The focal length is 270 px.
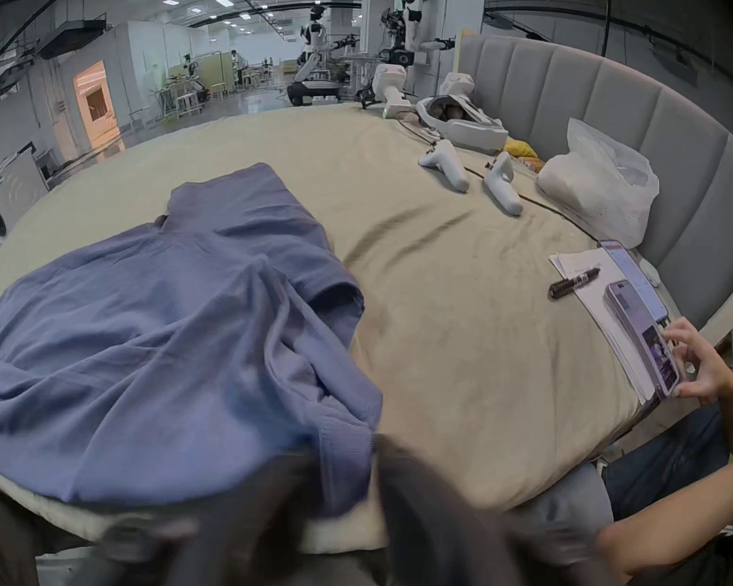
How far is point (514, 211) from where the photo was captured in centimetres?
35.3

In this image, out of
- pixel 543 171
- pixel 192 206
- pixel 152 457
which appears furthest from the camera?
pixel 543 171

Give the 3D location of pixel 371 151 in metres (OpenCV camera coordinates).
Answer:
(0.012, -0.267, 0.467)

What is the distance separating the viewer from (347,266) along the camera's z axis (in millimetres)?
249

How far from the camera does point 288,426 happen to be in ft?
0.375

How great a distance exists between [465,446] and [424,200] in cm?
30.0

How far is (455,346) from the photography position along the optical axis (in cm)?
20.1

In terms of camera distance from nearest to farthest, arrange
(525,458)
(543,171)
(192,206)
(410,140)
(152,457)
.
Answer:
1. (152,457)
2. (525,458)
3. (192,206)
4. (543,171)
5. (410,140)

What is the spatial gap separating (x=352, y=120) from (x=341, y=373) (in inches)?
29.45

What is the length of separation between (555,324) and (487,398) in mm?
122

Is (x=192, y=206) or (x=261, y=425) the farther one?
(x=192, y=206)

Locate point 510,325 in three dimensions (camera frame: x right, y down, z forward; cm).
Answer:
(12.9, 2.6, 21.9)

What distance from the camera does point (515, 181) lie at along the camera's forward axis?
45.2 centimetres

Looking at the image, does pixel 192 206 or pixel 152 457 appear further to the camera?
pixel 192 206

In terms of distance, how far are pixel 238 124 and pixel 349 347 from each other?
0.824 metres

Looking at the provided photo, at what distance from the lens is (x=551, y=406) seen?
0.553 ft

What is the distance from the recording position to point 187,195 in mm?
307

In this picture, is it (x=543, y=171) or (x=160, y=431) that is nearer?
(x=160, y=431)

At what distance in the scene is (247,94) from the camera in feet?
14.856

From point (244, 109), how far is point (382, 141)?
4476 millimetres

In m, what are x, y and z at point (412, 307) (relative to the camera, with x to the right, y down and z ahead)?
(0.039, 0.012, 0.223)

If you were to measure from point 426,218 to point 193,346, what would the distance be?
0.914 feet

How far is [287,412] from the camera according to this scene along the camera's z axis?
4.55 inches
